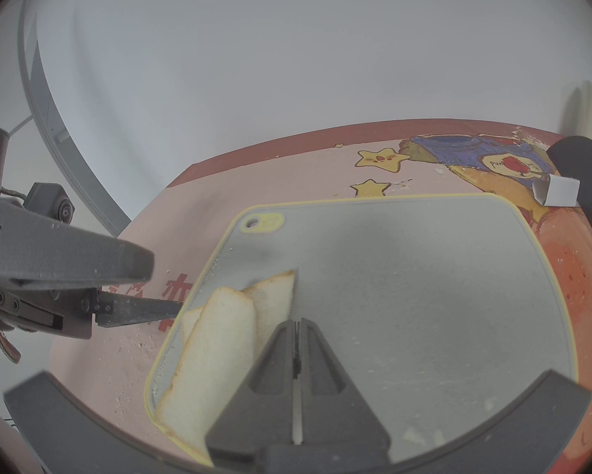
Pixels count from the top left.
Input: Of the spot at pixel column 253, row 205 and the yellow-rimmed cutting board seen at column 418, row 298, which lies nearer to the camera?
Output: the yellow-rimmed cutting board seen at column 418, row 298
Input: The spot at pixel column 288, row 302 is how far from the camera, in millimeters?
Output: 102 millimeters
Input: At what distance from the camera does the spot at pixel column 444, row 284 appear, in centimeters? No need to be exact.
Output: 8 centimeters
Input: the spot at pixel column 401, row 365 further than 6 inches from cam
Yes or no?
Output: no
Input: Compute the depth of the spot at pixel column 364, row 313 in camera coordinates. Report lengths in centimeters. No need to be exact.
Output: 9 centimeters
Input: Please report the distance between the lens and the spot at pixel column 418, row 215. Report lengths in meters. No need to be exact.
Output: 0.12 meters
